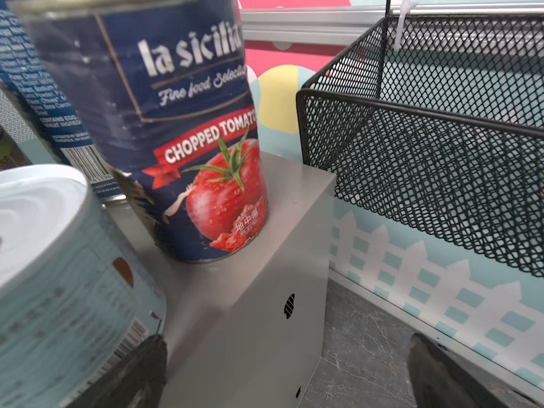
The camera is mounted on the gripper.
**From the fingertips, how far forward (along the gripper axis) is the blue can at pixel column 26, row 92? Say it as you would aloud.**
Three inches

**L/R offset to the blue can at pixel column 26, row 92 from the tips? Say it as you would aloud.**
Left by five inches

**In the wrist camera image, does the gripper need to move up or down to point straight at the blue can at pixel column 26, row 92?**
Up

